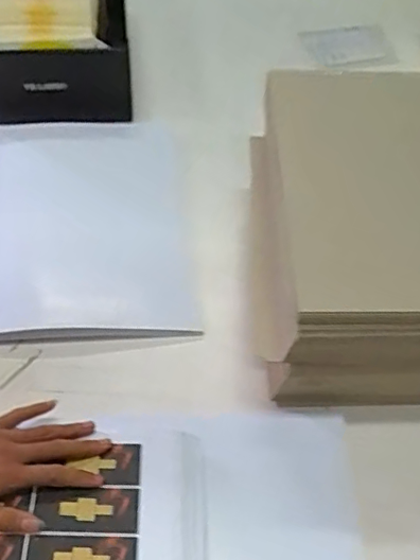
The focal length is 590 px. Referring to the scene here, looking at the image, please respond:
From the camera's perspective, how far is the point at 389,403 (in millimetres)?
655

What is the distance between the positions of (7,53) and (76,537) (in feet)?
2.063

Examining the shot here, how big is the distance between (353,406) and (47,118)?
1.855 feet

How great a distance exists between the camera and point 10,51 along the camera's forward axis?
2.751ft

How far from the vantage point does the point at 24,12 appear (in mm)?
876

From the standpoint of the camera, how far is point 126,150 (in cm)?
90.1

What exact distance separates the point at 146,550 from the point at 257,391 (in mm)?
223

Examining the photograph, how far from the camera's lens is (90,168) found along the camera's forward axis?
2.857 feet

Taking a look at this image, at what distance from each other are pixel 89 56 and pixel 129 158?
0.426 feet

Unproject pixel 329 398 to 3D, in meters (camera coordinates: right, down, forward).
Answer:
(0.130, 0.135, 0.637)

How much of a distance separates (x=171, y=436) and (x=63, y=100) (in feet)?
1.692

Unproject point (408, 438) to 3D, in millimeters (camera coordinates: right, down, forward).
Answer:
(218, 178, 629)

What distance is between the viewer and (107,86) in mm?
881

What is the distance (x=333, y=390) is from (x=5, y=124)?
0.585 meters

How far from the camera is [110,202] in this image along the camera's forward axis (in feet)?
2.856

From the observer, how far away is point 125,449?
55.7cm

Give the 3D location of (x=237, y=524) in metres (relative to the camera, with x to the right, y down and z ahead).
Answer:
(0.027, 0.248, 0.555)

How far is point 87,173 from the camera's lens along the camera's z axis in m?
0.870

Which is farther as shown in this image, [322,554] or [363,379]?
[363,379]
